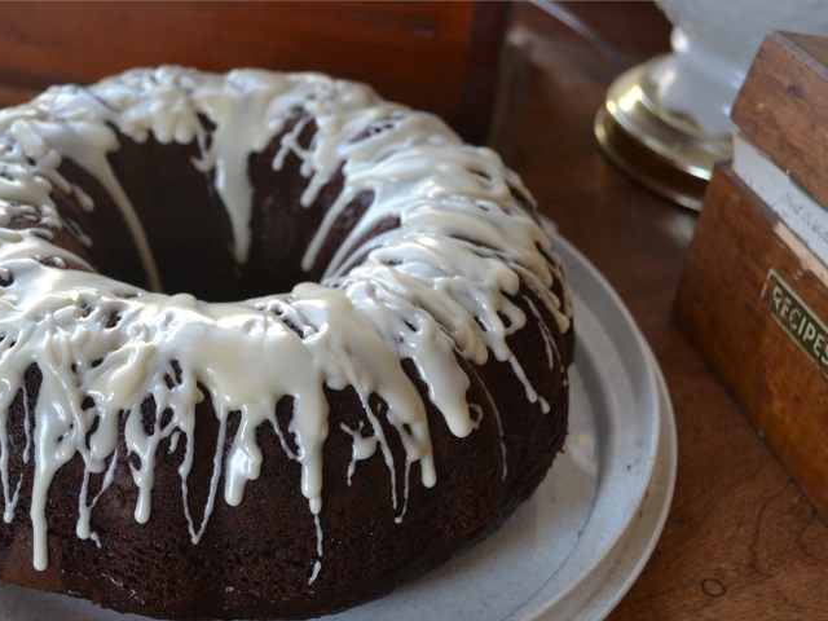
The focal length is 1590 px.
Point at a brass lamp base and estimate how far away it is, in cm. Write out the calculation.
Position in the image: (656, 140)
Opposite edges: (610, 86), (704, 193)
Size in pixels = sqrt((704 - 610)^2 + (193 - 86)^2) = 142 px
Real size: about 7.1 cm
Depth = focal length * real size / size in pixels = 1590 * 7.1 / 142 = 79.5 cm
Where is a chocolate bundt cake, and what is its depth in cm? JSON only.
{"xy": [216, 342], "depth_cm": 50.5}
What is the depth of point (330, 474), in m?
0.504
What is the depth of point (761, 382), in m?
0.624
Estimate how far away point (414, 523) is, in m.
0.520
